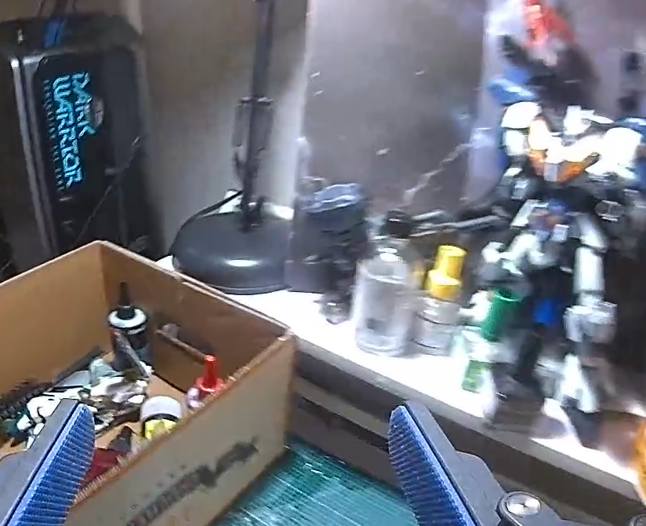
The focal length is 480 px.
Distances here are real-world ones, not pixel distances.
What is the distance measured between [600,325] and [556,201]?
0.293ft

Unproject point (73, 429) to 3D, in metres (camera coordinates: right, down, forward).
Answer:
(-0.055, 0.038, 0.094)

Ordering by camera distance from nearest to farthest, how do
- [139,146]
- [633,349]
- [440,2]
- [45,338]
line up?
1. [633,349]
2. [440,2]
3. [45,338]
4. [139,146]

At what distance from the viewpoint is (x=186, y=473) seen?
0.32 metres

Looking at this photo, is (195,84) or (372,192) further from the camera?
(195,84)

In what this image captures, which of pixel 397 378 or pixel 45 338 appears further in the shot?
pixel 45 338

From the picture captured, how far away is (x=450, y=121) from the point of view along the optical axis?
0.42 metres

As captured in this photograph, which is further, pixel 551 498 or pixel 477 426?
pixel 551 498

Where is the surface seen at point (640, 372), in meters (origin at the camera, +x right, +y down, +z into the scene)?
(0.262, 0.082, 0.323)

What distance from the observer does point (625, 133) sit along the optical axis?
261mm

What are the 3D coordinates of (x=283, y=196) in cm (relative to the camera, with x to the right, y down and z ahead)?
(-4.6, -7.8, 56.7)

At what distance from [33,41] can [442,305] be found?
0.49m

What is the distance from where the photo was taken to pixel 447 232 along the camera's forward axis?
396 mm

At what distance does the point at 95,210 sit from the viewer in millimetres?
520

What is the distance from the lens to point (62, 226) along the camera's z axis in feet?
1.60

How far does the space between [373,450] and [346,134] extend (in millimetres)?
315

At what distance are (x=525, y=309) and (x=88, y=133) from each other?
474mm

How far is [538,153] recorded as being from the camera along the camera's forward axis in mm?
313

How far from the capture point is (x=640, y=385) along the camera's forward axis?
12.80 inches

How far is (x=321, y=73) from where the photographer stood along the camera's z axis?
39.2 cm

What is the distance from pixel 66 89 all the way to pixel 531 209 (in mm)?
461

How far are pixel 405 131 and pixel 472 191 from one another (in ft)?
0.28

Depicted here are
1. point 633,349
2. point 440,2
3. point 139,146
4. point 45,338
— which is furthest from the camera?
point 139,146
